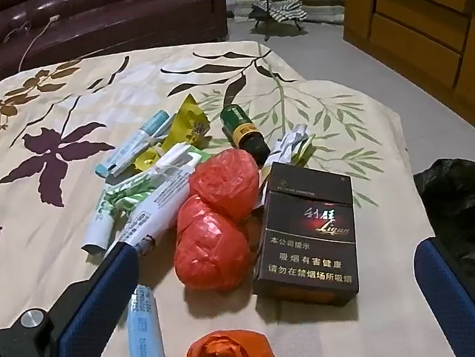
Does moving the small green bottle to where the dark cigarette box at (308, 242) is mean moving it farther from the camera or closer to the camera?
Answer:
closer
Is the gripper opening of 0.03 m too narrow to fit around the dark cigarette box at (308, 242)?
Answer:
Yes.
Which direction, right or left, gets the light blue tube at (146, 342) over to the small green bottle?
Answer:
right
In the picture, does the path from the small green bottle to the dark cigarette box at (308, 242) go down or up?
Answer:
down
